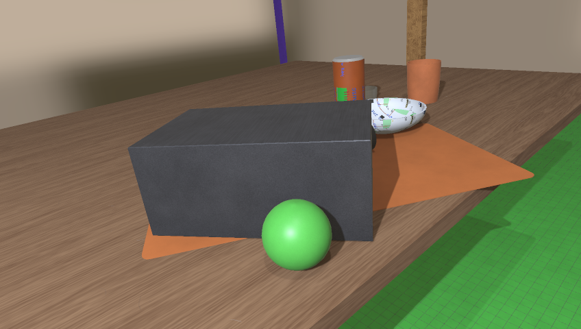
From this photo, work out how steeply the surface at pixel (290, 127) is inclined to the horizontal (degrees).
0
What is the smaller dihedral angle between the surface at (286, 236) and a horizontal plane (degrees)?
62
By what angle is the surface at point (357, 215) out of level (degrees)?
90
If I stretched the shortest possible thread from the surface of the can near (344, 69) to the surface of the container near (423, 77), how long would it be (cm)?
11.2
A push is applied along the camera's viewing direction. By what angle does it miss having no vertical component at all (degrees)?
23
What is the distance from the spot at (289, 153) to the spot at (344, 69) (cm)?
45.2
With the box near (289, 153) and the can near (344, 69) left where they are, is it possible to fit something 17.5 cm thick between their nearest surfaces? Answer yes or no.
yes
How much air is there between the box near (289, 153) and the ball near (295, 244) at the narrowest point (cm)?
0.4
